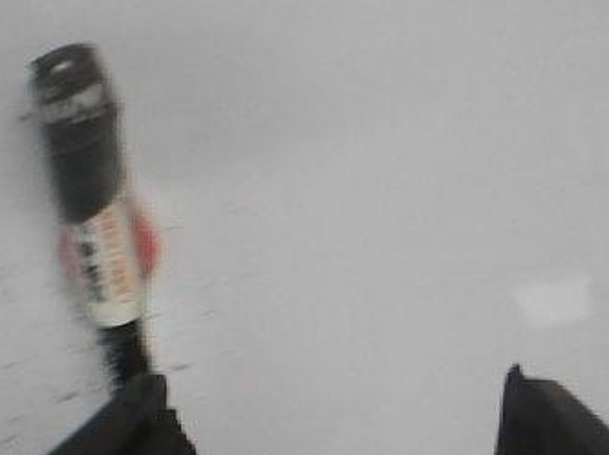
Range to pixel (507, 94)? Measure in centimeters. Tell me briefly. The camera is separated from pixel (507, 94) by 26.8 centimetres.
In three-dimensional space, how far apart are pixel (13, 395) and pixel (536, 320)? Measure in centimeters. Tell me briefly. The direct distance between pixel (13, 395) and pixel (536, 320) works out to 18.2 centimetres.
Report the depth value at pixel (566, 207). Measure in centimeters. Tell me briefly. Pixel (566, 207) sits 29.1 centimetres from the camera.
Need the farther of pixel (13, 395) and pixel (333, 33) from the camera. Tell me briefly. Checking pixel (13, 395) against pixel (333, 33), the farther from the camera turns out to be pixel (13, 395).
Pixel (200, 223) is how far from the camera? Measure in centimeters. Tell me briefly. The estimated depth of pixel (200, 223) from the camera is 28.3 centimetres.
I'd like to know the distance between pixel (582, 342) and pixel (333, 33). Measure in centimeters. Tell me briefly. In the real scene, pixel (582, 342) and pixel (333, 33) are separated by 15.0 centimetres, point to point.
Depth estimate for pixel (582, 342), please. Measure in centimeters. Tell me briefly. Pixel (582, 342) appears at a camera distance of 32.2 centimetres.
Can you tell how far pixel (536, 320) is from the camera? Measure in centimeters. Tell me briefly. Pixel (536, 320) appears at a camera distance of 31.5 centimetres.
